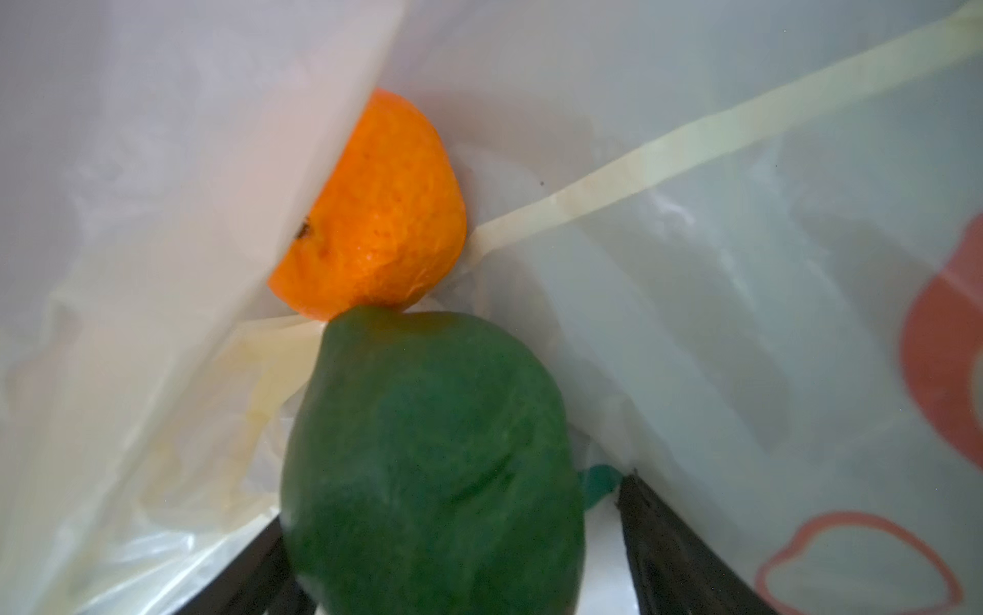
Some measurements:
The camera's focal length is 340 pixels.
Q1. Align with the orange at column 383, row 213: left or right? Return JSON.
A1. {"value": "left"}

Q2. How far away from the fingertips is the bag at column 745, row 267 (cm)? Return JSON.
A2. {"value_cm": 8.6}

